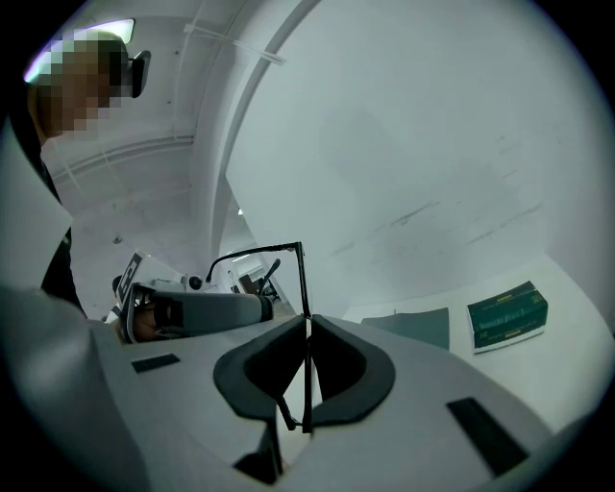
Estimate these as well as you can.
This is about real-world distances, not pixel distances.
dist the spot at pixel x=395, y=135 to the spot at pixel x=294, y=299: 1136 millimetres
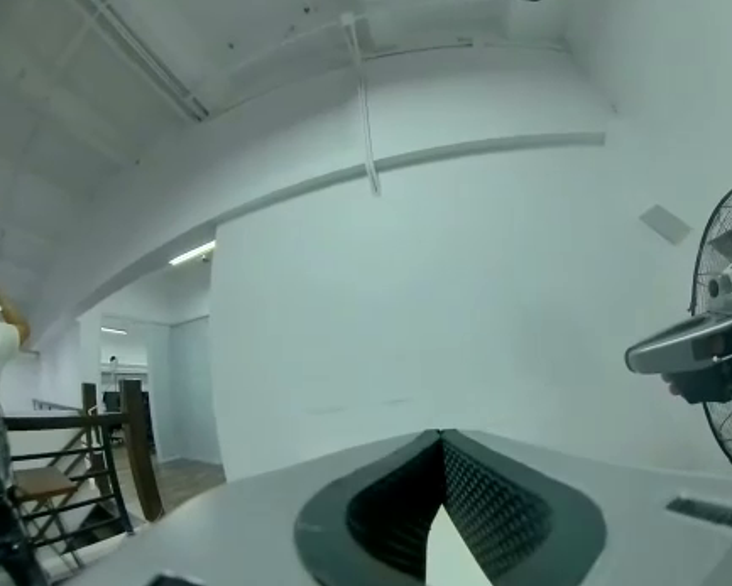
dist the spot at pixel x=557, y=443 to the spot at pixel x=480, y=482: 1045 millimetres
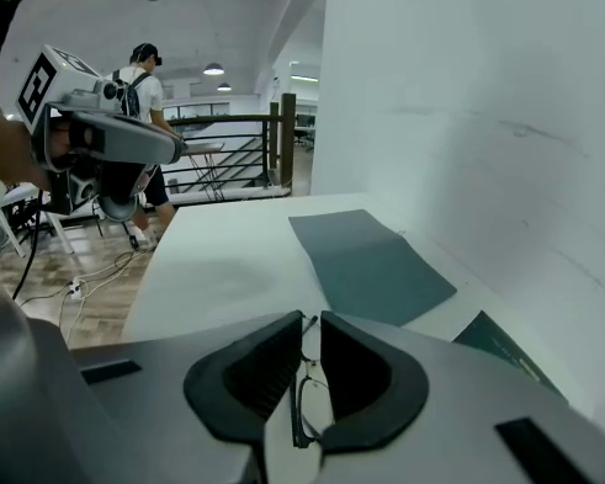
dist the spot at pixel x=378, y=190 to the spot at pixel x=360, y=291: 416 millimetres
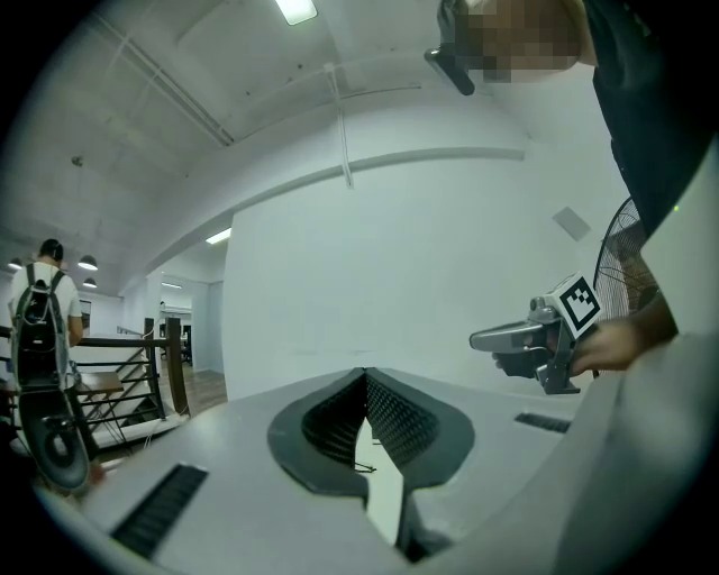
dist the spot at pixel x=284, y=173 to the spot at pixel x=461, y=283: 1419 millimetres
